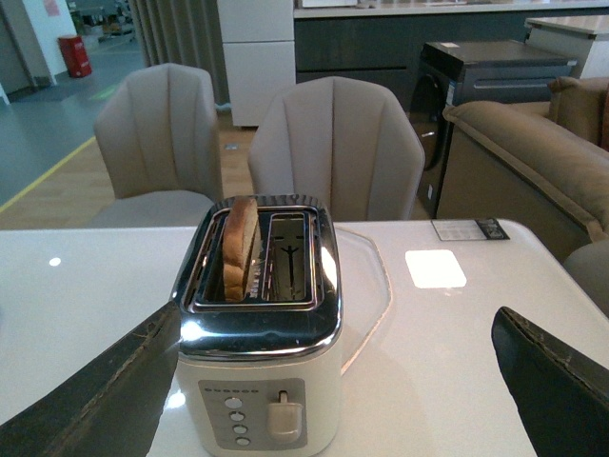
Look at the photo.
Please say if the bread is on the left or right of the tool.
left
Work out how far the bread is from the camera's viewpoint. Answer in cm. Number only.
36.0
